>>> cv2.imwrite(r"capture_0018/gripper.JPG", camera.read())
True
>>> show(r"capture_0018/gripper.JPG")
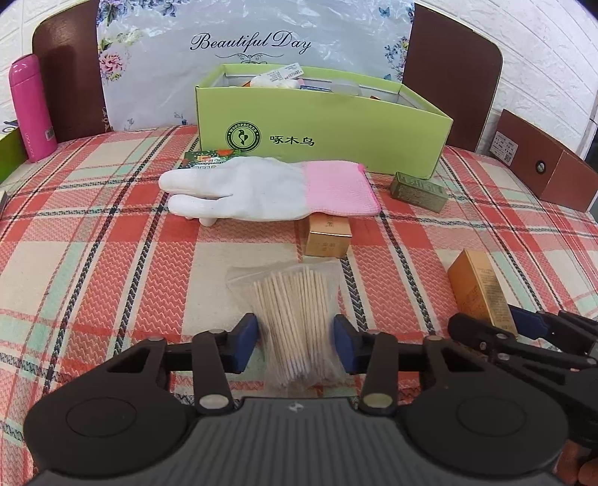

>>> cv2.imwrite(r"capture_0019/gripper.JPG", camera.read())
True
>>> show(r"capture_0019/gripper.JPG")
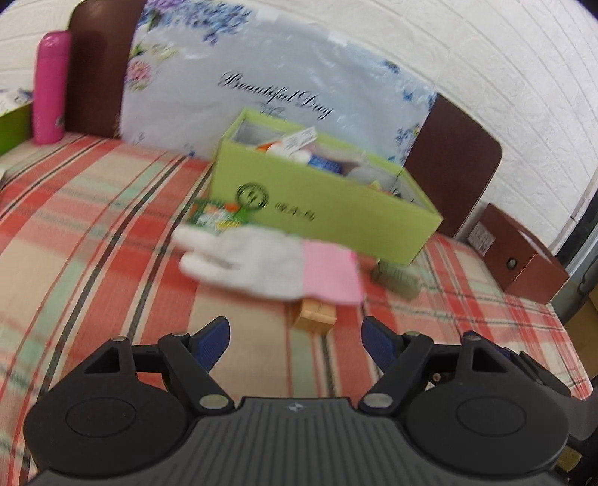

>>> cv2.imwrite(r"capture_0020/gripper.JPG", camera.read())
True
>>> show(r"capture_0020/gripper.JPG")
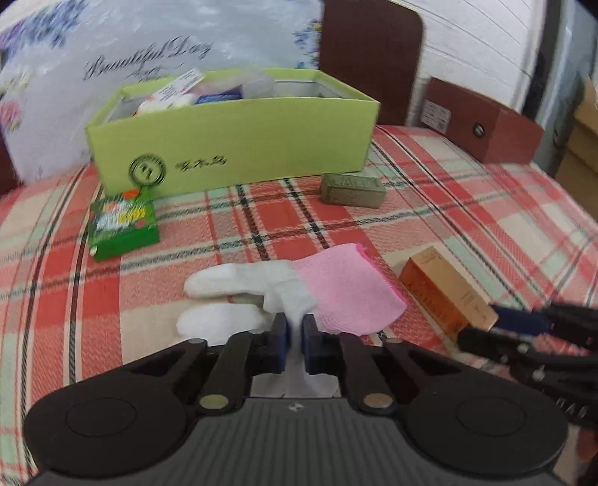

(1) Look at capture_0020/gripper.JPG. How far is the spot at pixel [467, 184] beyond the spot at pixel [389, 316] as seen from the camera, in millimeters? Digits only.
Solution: 164
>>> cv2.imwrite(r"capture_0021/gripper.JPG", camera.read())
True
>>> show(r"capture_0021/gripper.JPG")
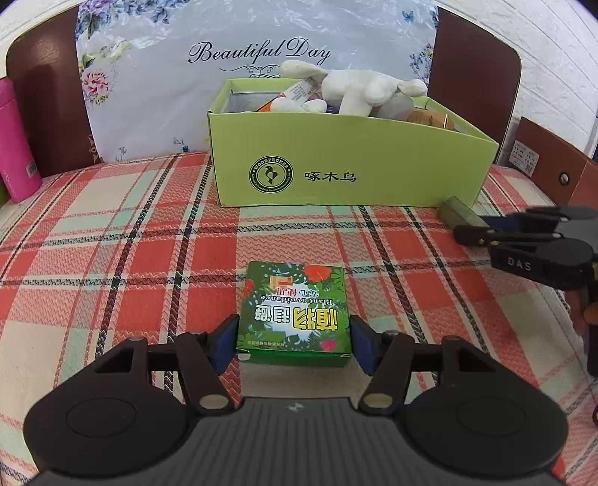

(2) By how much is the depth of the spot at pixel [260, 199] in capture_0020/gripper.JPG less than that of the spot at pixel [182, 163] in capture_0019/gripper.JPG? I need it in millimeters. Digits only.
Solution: 117
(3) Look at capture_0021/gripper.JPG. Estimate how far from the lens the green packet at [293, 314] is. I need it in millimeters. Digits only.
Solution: 142
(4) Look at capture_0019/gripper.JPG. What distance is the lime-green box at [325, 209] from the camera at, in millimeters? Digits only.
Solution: 308
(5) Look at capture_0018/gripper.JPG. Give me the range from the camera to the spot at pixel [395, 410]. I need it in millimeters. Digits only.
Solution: 57
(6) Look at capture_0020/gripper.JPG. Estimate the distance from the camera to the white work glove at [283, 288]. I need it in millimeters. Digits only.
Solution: 164
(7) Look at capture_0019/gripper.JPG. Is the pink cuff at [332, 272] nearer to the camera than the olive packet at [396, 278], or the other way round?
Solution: pink cuff
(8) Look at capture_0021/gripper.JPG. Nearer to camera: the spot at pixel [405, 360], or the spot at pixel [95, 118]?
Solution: spot at pixel [405, 360]
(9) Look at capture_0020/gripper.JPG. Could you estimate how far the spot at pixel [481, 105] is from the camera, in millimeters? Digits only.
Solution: 351
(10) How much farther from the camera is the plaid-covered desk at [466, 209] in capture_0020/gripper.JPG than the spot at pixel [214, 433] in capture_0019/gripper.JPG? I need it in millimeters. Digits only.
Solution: 247
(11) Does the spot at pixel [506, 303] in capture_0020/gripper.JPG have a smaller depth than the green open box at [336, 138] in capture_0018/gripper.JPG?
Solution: yes
